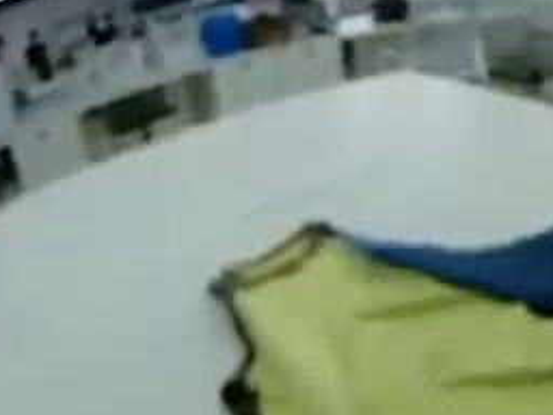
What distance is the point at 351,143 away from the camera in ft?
2.880

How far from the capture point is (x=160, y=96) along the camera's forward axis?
3310mm

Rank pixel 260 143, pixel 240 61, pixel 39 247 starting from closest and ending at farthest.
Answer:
pixel 39 247 < pixel 260 143 < pixel 240 61

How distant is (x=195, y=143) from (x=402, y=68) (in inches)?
69.51

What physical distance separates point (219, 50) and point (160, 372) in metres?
2.388

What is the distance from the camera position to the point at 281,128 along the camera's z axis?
1.051m

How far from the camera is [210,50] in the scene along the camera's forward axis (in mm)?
2562

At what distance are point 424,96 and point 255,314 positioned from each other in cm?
87.0

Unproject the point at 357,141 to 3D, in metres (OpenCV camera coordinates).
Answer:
(0.154, -0.129, 0.881)

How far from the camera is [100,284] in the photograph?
0.612 metres

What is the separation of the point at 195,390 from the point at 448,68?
253.0 cm

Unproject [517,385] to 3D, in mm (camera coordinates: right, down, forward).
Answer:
(187, 143, 310)

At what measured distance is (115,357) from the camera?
0.468 m

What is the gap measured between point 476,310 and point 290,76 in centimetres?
232.9

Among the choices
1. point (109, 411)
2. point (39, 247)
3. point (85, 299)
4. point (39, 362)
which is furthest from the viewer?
point (39, 247)

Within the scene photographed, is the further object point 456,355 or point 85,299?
point 85,299

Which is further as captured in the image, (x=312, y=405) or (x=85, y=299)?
(x=85, y=299)

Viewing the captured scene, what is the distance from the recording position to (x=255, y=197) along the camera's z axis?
2.426 ft

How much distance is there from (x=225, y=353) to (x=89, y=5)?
247.39 inches

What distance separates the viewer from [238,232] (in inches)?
25.67

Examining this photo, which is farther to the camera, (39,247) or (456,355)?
(39,247)

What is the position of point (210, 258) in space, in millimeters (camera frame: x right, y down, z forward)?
(-89, 65, 606)

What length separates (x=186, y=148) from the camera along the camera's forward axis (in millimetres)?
1063
